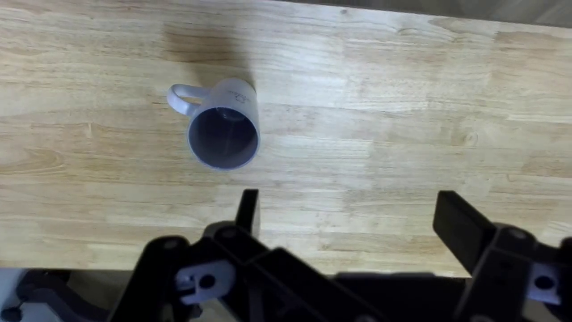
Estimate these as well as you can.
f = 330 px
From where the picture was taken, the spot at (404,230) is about 645mm away.
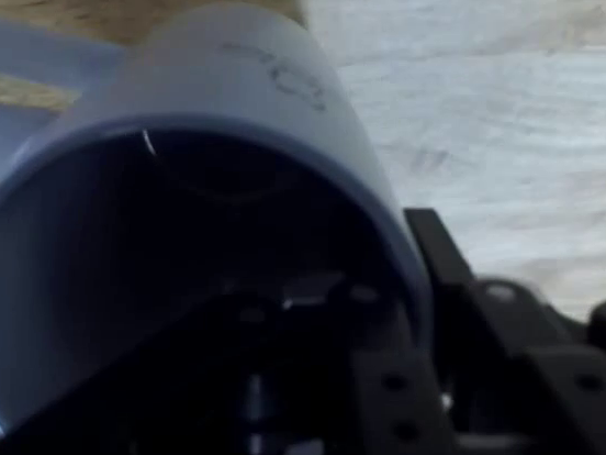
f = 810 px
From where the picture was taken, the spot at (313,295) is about 132mm away.
